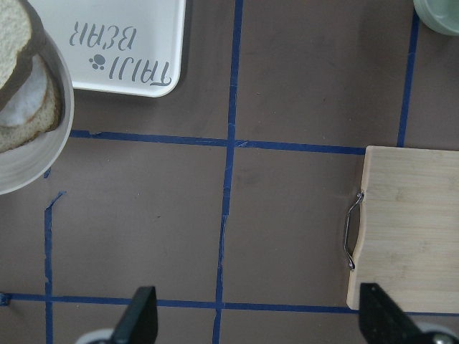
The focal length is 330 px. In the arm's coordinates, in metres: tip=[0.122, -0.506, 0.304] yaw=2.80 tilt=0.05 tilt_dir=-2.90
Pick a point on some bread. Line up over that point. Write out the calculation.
Bread: at (23, 39)
Where the gripper would land: (230, 195)
Error right in the picture ~ -0.156 m
Error up in the picture ~ 0.150 m
Picture right, in the arm's axes = (cos(yaw), sin(yaw)) = (cos(2.80), sin(2.80)) = (-0.942, 0.335)
Picture up, in the arm's axes = (-sin(yaw), cos(yaw)) = (-0.335, -0.942)
Move = error right * picture right + error up * picture up = -0.156 * (-0.942, 0.335) + 0.150 * (-0.335, -0.942) = (0.097, -0.194) m
Goal = tip + move = (0.122, -0.506) + (0.097, -0.194) = (0.219, -0.700) m
Distance to move = sqrt(0.097**2 + (-0.194)**2) = 0.217 m
Lined up before the move (within 0.02 m)? 0.217 >= 0.02, so no
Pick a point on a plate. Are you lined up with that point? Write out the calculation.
Plate: at (120, 46)
Where the gripper would land: (230, 195)
Error right in the picture ~ -0.139 m
Error up in the picture ~ 0.201 m
Picture right, in the arm's axes = (cos(yaw), sin(yaw)) = (cos(2.80), sin(2.80)) = (-0.942, 0.335)
Picture up, in the arm's axes = (-sin(yaw), cos(yaw)) = (-0.335, -0.942)
Move = error right * picture right + error up * picture up = -0.139 * (-0.942, 0.335) + 0.201 * (-0.335, -0.942) = (0.064, -0.236) m
Goal = tip + move = (0.122, -0.506) + (0.064, -0.236) = (0.186, -0.742) m
Distance to move = sqrt(0.064**2 + (-0.236)**2) = 0.245 m
Lined up (within 0.02 m)? 0.245 >= 0.02, so no
